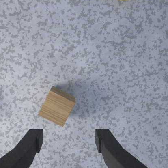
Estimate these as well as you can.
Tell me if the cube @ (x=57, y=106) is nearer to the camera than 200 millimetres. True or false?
false

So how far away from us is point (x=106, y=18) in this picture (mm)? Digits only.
431

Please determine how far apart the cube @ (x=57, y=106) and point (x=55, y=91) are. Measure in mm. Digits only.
32

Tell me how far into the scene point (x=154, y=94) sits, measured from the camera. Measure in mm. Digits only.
466

